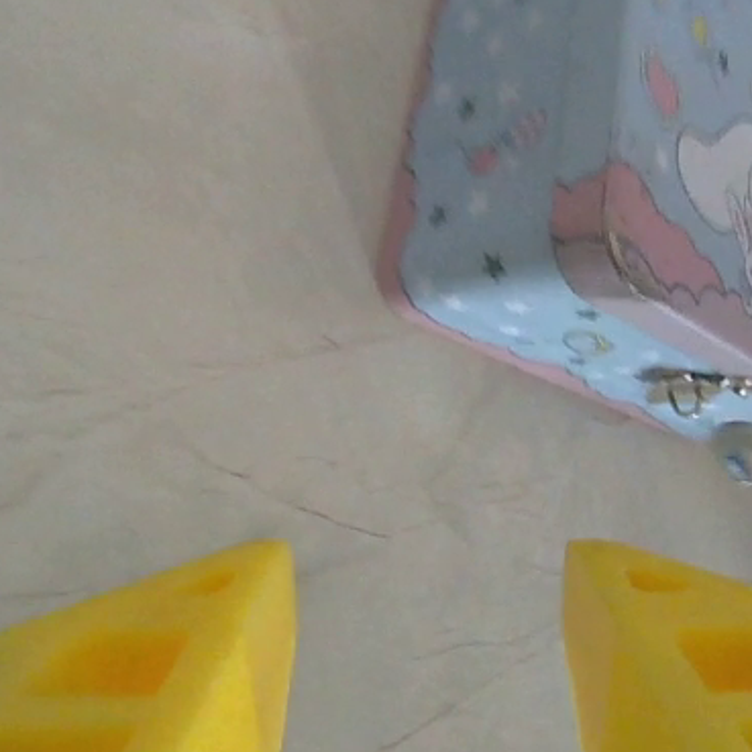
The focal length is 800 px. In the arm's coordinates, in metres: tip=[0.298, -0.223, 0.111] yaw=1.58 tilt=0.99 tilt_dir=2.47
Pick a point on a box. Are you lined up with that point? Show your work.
Box: at (659, 135)
Spot straight below the gripper: (105, 544)
Error right in the image ≈ 0.082 m
Error up in the image ≈ 0.085 m
Image right, in the arm's axes = (cos(yaw), sin(yaw)) = (cos(1.58), sin(1.58)) = (-0.009, 1.000)
Image up, in the arm's axes = (-sin(yaw), cos(yaw)) = (-1.000, -0.009)
Move = error right · image right + error up · image up = 0.082 · (-0.009, 1.000) + 0.085 · (-1.000, -0.009) = (-0.086, 0.081) m
Goal = tip + move = (0.298, -0.223) + (-0.086, 0.081) = (0.212, -0.142) m
Distance to move = √((-0.086)² + 0.081²) = 0.118 m
Lined up (within 0.02 m)? 0.118 ≥ 0.02, so no
